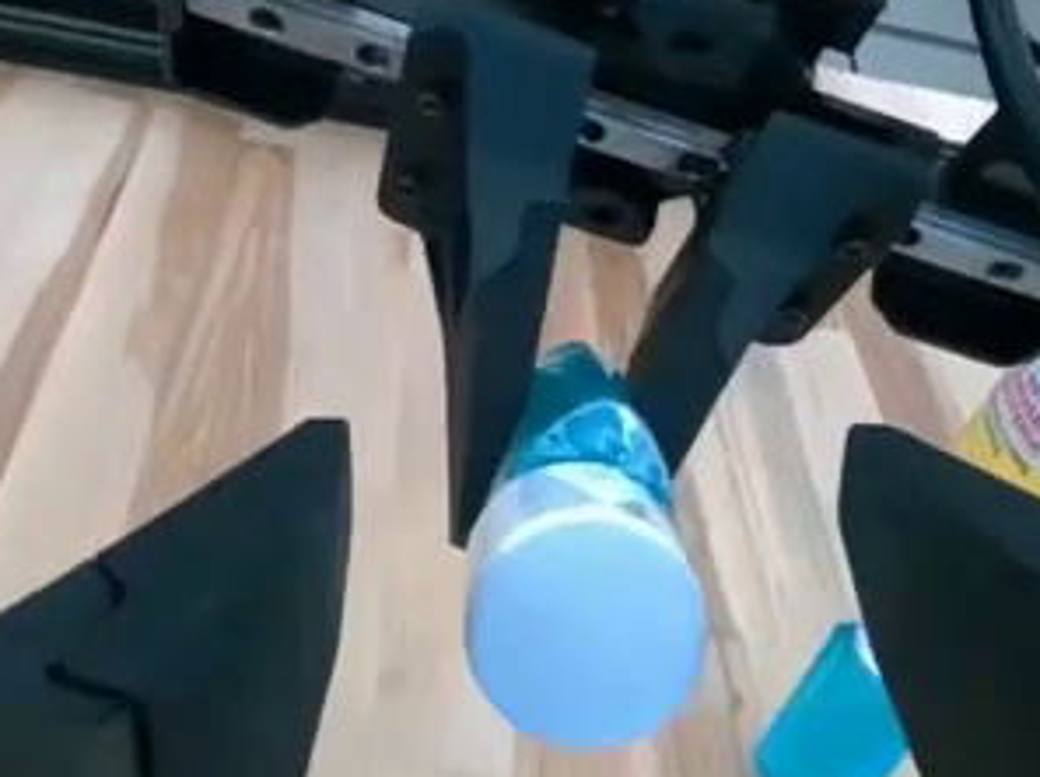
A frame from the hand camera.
* **the white cap @ <586, 607> aperture needed:** 2.2 cm
* **deeper object, the white cap @ <586, 607> vs the small blue bottle @ <828, 754>:** the small blue bottle
* **3D distance between the white cap @ <586, 607> and the small blue bottle @ <828, 754>:** 27.7 cm
